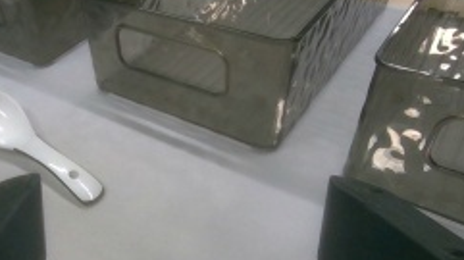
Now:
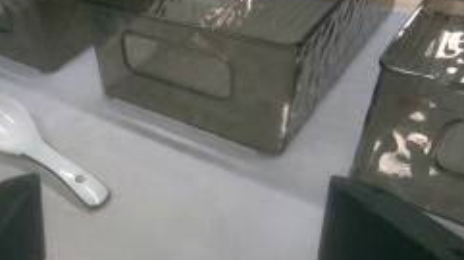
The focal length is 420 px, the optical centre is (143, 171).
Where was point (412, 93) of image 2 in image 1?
[407, 89]
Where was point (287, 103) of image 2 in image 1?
[283, 98]
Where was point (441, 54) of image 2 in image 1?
[435, 51]
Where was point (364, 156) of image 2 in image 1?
[359, 153]
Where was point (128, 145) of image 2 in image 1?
[122, 140]
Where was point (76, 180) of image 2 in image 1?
[70, 175]
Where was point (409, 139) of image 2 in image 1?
[403, 135]
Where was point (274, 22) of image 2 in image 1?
[269, 17]
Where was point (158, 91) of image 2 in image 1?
[153, 86]
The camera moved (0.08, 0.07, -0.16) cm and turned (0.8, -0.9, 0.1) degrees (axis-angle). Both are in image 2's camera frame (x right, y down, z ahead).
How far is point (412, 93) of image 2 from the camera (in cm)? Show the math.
Match in image 1: (407, 89)
Lens distortion: small
Corrected for the turn = (407, 89) rotated by (-0.8, 0.9, -0.1) degrees = (415, 94)
Parallax in x = 415 − 412 = 3 px, too small to triangulate
Depth by eye ≈ 19.0 cm
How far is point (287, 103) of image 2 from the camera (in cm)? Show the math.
Match in image 1: (283, 98)
Lens distortion: small
Corrected for the turn = (283, 98) rotated by (-0.8, 0.9, -0.1) degrees = (290, 103)
Parallax in x = 290 − 287 = 3 px, too small to triangulate
Depth by eye ≈ 23.9 cm
